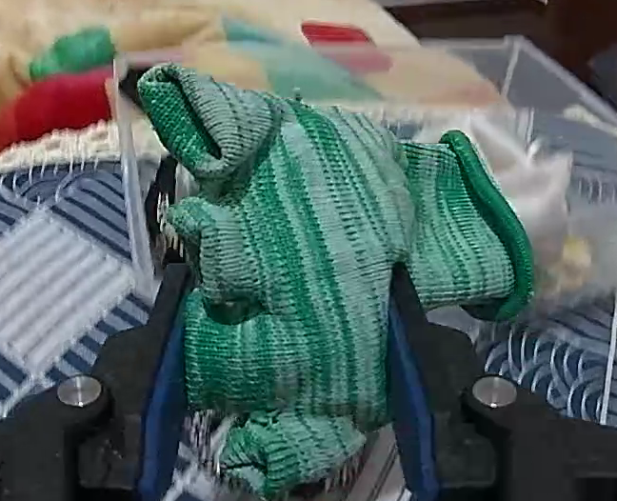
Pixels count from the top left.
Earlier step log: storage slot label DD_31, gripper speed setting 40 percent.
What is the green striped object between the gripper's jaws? It looks like a knitted fabric glove, bunched up.
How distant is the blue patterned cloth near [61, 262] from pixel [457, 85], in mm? ~262 mm
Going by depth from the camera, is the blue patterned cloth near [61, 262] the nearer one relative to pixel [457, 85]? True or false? true
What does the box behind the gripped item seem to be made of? It seems to be made of clear plastic.
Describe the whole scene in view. A gripper with black and blue jaws holds a bunched-up green striped knit item in front of a clear plastic box. Below is a blue and white patterned cloth, and a cream fabric with red, green and blue patches lies in the background.
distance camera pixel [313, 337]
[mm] ~101 mm
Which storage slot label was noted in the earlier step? DD_31
